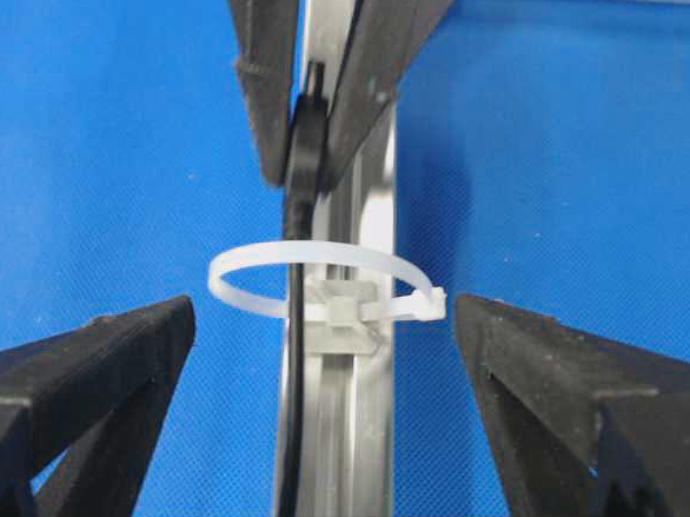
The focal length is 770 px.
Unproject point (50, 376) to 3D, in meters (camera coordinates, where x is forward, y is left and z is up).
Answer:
(0.100, 0.039, -0.015)

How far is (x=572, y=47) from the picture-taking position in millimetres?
280

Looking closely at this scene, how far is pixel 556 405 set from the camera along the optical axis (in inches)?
4.27

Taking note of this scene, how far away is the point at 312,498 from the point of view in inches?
7.38

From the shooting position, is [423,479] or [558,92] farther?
[558,92]

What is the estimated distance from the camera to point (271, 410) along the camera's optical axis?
0.219m

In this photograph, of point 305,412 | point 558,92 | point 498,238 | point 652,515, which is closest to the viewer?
point 652,515

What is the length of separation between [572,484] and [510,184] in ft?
0.489

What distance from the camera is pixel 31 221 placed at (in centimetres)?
24.0

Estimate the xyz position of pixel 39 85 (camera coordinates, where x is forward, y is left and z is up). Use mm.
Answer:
(262, 105, 59)

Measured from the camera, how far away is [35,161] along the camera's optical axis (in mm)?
249

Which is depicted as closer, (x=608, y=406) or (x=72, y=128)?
(x=608, y=406)

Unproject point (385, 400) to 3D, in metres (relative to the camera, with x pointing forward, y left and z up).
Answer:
(0.190, -0.010, -0.036)

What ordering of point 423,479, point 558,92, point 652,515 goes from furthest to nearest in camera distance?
point 558,92
point 423,479
point 652,515

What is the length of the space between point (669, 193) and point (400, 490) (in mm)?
134

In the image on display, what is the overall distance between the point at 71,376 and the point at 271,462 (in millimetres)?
118

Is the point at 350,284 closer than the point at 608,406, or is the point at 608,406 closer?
the point at 608,406

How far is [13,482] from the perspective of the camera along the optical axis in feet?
0.286

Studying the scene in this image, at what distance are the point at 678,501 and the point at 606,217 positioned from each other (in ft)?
0.604

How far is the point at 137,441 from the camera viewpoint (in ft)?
0.437

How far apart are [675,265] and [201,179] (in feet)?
0.506

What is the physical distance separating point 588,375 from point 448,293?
13.6 centimetres

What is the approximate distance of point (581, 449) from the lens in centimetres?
10.3
